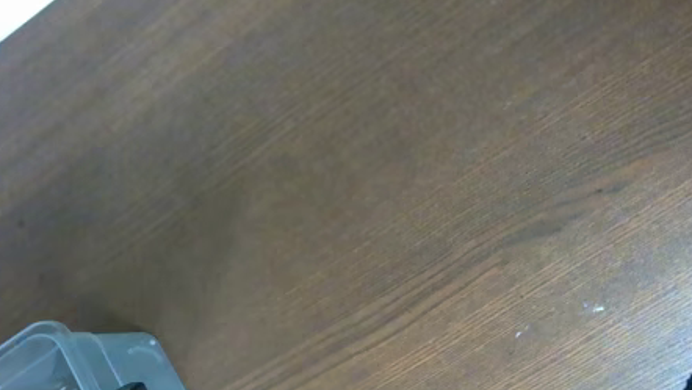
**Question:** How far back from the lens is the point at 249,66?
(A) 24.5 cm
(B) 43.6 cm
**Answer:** B

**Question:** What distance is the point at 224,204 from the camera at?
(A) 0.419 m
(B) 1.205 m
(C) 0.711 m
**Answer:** A

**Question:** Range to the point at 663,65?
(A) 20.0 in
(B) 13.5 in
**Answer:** B

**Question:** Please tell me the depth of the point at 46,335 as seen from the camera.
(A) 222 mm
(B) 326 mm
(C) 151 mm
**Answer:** B

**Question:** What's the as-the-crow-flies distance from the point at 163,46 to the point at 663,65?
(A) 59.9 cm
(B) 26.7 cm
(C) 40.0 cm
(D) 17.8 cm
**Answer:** C

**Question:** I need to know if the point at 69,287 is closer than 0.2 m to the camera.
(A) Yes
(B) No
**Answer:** B

